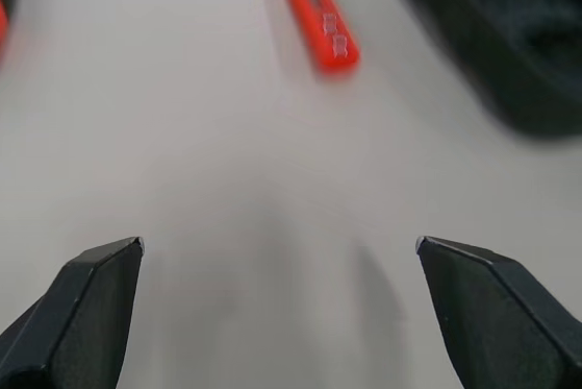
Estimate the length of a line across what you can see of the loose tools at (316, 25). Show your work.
Actual size: about 1.8 cm
Edges: (302, 33), (340, 14)
Size in the image = sqrt((340 - 302)^2 + (33 - 14)^2) = 42 px
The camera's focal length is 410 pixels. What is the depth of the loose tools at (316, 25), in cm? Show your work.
Depth = focal length * actual size / size in the image = 410 * 1.8 / 42 = 17.6 cm
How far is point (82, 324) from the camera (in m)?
0.067
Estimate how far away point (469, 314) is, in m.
0.080
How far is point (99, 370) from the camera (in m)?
0.073
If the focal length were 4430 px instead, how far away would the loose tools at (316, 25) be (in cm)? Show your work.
Depth = focal length * actual size / size in the image = 4430 * 1.8 / 42 = 189.9 cm
